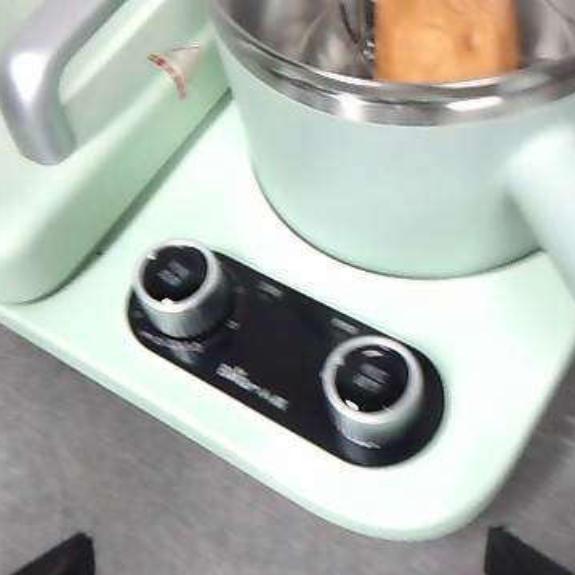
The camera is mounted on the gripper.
Operator: can u tell if the orange-brown potato seen at (x=430, y=40) is left or right of gripper
Robot: right
Operator: Range to the orange-brown potato seen at (x=430, y=40), in centimetres?
Robot: 23.5
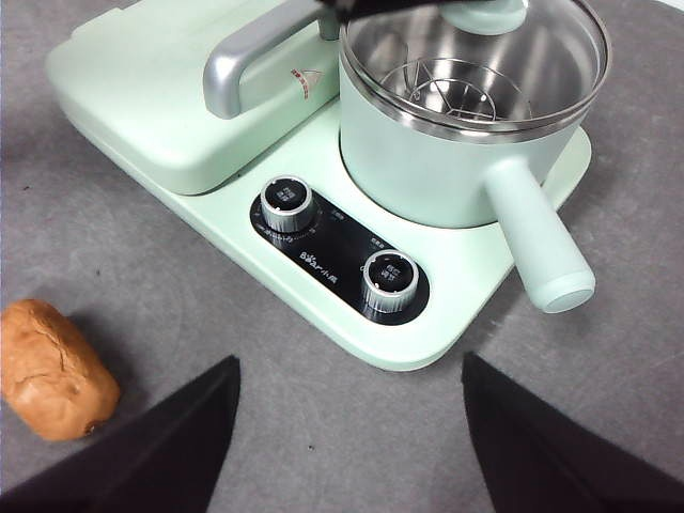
Operator: can u tell if the knob seen at (x=390, y=271) is left or right of gripper
Robot: right
Operator: Range to the knob seen at (x=390, y=271), in centimetres?
Robot: 28.4
